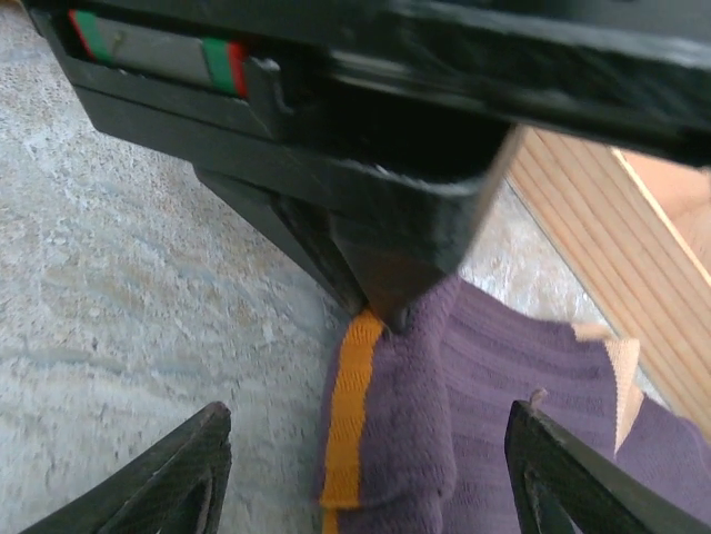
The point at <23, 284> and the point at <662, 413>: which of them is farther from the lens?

point at <662, 413>

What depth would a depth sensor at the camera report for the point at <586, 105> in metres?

0.038

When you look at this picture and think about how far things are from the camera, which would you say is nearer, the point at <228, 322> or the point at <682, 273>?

point at <228, 322>

